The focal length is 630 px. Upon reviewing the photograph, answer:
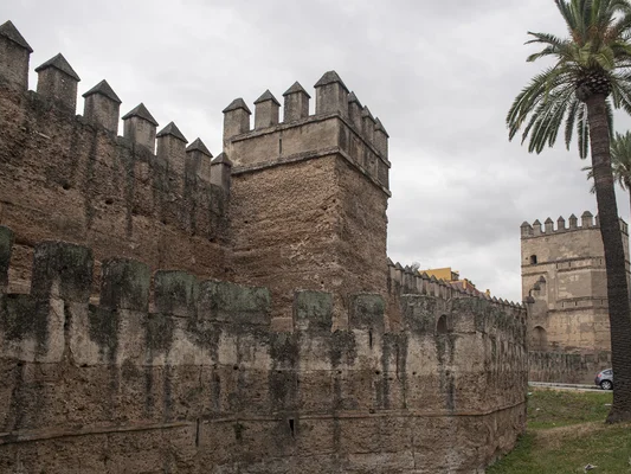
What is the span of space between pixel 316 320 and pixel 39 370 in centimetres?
421

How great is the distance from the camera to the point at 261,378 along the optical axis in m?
9.25

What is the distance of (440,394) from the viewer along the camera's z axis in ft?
33.2

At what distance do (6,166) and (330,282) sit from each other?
5.80 meters

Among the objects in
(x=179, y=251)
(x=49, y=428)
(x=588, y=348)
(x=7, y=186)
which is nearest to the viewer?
(x=49, y=428)

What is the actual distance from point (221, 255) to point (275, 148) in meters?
2.45

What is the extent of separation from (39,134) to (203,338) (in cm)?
397

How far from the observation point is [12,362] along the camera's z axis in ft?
21.1

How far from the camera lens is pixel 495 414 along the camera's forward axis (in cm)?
1106

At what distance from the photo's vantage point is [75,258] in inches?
283

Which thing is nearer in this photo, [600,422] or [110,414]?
[110,414]

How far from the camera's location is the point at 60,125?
978cm

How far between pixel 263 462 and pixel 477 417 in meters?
3.57

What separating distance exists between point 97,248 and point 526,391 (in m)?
10.0

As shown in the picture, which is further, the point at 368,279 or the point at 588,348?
the point at 588,348

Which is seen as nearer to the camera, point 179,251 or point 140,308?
point 140,308

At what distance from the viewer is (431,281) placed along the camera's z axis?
76.1ft

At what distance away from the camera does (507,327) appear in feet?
41.2

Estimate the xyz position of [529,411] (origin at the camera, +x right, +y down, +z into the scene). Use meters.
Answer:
(6.25, 5.09, 18.38)

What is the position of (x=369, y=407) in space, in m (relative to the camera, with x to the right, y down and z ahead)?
(0.84, 2.63, 9.79)

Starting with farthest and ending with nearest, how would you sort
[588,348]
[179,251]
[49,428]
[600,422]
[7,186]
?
1. [588,348]
2. [600,422]
3. [179,251]
4. [7,186]
5. [49,428]

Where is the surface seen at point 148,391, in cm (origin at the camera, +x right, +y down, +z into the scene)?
(-205, 190, 781)

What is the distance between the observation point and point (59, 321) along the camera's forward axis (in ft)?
22.6
